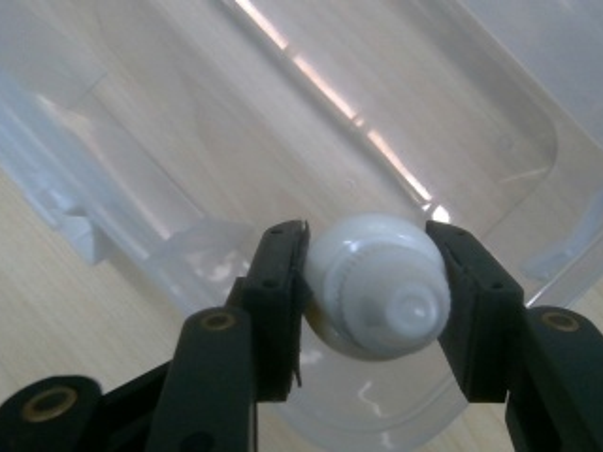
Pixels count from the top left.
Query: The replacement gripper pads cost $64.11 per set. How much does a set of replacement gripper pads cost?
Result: $64.11
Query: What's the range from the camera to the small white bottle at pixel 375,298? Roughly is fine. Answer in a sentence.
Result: From where the picture was taken, the small white bottle at pixel 375,298 is about 7 centimeters away.
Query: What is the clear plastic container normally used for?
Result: Storing or holding things
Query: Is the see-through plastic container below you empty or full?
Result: Empty
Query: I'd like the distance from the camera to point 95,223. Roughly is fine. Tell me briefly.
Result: Point 95,223 is at a depth of 16 centimeters.
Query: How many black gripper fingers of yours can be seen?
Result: You can see two black gripper fingers.
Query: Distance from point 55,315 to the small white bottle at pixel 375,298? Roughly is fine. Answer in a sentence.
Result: From the small white bottle at pixel 375,298 to point 55,315 it is 23 centimeters.
